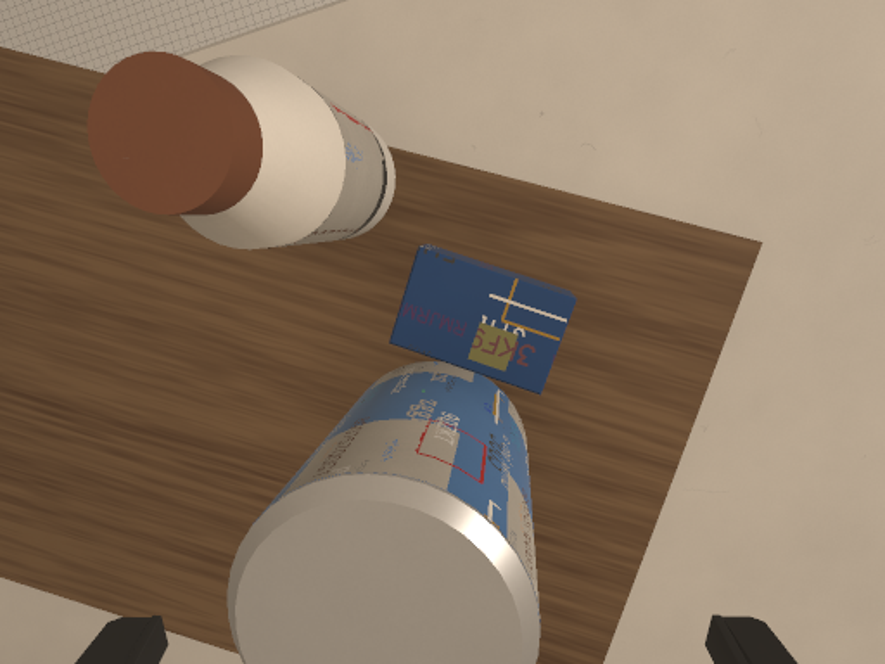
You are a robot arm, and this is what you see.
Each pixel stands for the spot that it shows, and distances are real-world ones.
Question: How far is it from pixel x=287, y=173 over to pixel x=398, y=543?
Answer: 8.6 centimetres

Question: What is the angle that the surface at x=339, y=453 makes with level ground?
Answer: 90 deg

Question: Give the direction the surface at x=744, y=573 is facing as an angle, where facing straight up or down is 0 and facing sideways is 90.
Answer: 0 deg

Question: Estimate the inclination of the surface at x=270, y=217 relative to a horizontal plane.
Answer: 65 deg

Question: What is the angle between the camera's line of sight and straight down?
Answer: 13 deg

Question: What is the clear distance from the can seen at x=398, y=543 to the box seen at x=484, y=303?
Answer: 0.4 centimetres

